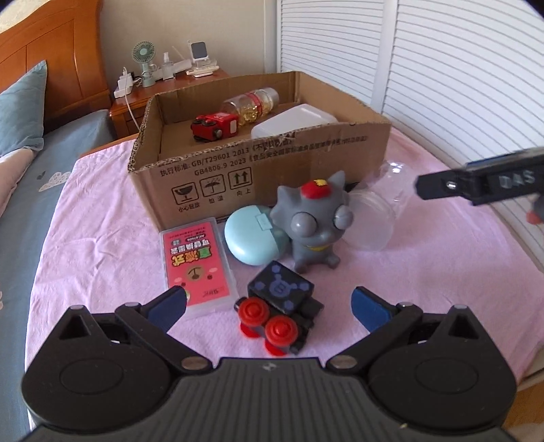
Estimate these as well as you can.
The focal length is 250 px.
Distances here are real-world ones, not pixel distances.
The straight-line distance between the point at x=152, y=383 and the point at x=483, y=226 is 34 cm.
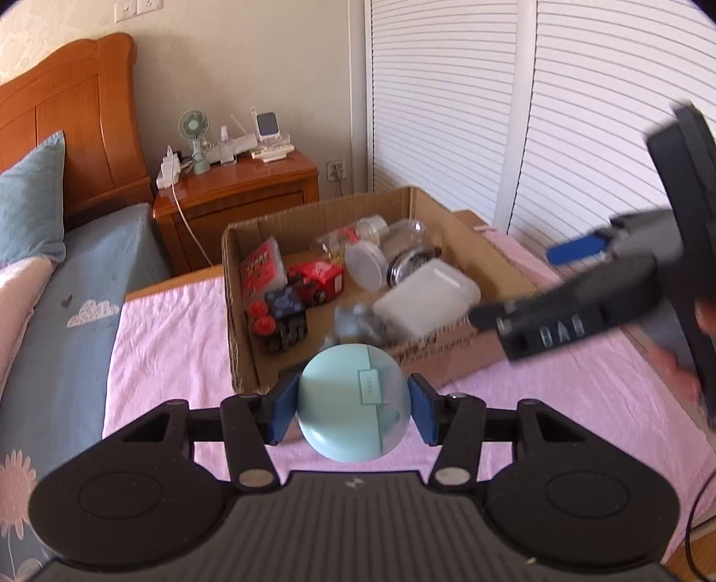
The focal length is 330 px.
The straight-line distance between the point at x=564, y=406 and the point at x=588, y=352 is 8 cm.
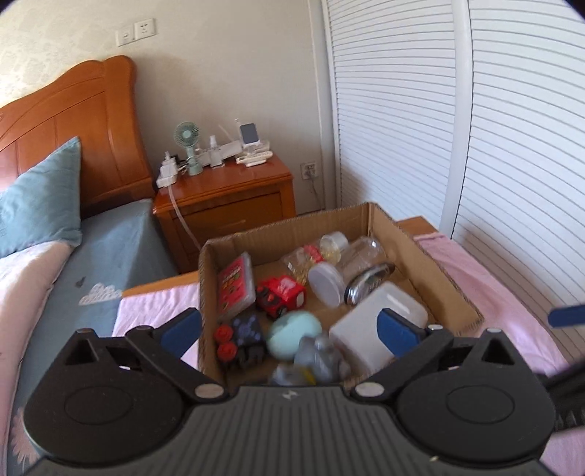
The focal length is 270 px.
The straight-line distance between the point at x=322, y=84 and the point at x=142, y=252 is 102 cm.
